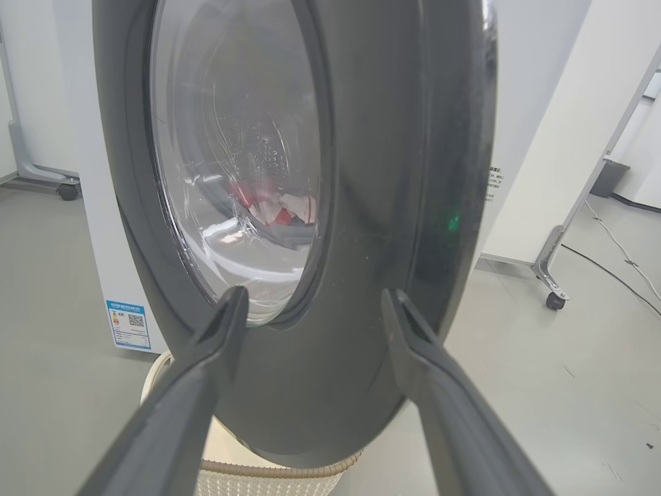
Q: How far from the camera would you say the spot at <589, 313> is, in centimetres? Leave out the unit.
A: 117.3
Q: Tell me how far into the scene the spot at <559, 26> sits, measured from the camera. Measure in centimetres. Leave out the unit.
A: 37.0
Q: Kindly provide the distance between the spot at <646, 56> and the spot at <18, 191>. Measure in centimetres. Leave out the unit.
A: 196.4
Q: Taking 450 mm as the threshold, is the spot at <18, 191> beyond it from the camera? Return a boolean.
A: true
